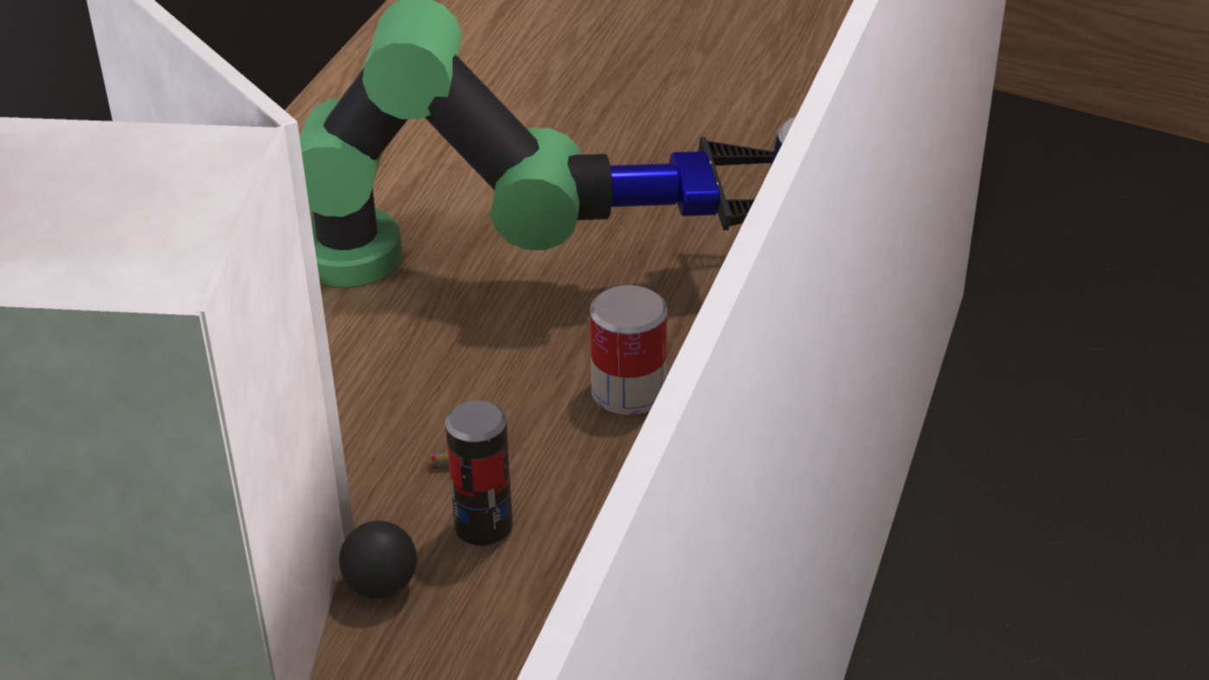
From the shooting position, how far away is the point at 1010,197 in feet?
11.070

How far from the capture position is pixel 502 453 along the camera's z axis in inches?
60.26

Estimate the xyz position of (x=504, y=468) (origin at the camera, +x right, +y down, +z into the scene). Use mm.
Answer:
(-87, 112, 1544)

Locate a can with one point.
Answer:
[479,472]

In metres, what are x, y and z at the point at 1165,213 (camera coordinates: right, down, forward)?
(1.055, -0.238, 3.326)

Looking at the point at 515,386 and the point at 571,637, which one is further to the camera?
the point at 515,386

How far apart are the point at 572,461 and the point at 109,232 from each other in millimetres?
592

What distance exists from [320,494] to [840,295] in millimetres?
534

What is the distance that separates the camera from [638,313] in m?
1.674

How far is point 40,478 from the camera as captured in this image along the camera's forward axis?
4.069 ft

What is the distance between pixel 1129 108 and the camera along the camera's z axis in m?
3.558

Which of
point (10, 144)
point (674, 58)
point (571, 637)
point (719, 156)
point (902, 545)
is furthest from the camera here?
point (902, 545)

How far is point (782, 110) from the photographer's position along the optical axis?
2169 mm

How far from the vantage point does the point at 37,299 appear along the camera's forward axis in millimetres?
1150

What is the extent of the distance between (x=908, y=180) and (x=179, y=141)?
976 mm

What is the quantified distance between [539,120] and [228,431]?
1.025 meters

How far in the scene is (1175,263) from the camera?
3201 millimetres

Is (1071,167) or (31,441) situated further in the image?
(1071,167)
